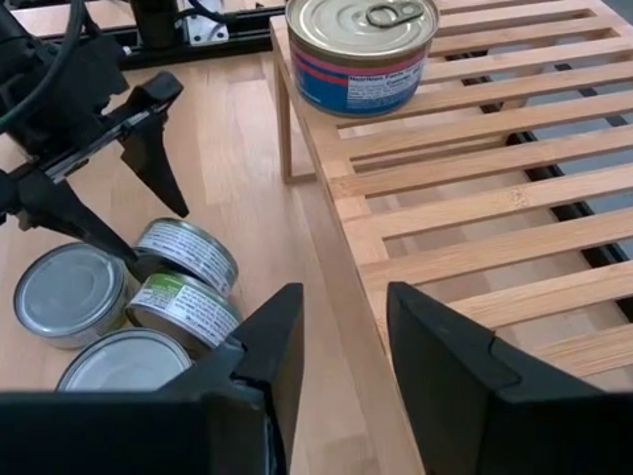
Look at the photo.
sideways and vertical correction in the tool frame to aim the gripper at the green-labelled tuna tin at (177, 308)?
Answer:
Left: 3.5 inches, down: 3.3 inches.
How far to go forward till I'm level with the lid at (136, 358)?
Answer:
5.2 inches.
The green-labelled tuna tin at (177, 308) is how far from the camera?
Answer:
11.0 inches.
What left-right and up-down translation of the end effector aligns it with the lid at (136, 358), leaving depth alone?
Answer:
Left: 4.4 inches, down: 4.3 inches.
